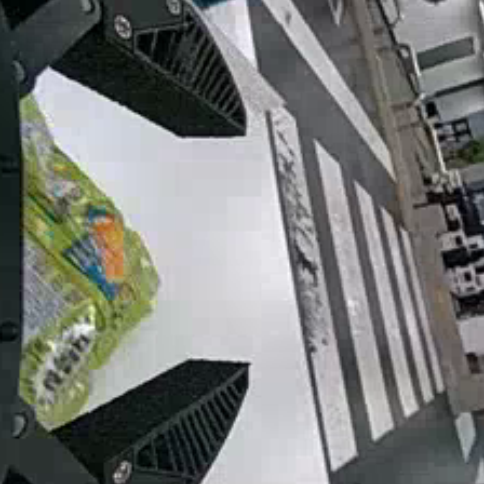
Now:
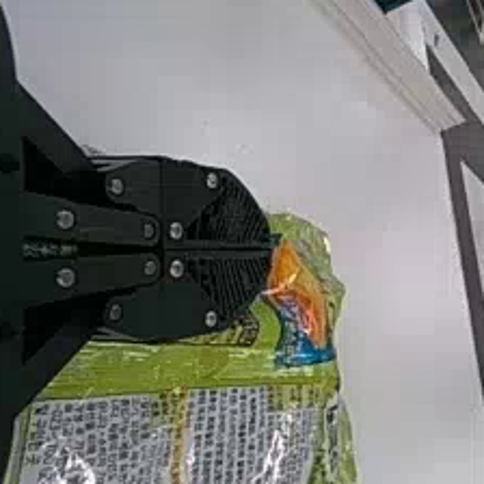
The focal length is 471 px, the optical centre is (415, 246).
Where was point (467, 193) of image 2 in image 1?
[322, 172]
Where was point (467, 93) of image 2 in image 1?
[322, 74]
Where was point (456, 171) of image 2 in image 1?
[310, 151]
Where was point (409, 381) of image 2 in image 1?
[230, 303]
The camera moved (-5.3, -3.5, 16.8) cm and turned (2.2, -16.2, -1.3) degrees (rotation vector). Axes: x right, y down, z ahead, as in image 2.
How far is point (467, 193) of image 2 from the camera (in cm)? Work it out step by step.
Match in image 1: (322, 172)
Lens distortion: small
With the camera's turn undone = (322, 172) rotated by (-2.2, 16.2, 1.3) degrees = (458, 191)
Shift in x = 458 - 467 = -9 px, too small to triangulate
Depth by eye ~ 353.0 cm
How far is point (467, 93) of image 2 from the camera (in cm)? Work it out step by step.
Match in image 1: (322, 74)
Lens distortion: small
With the camera's turn undone = (322, 74) rotated by (-2.2, 16.2, 1.3) degrees = (460, 96)
Shift in x = 460 - 467 = -7 px, too small to triangulate
Depth by eye ~ 439.1 cm
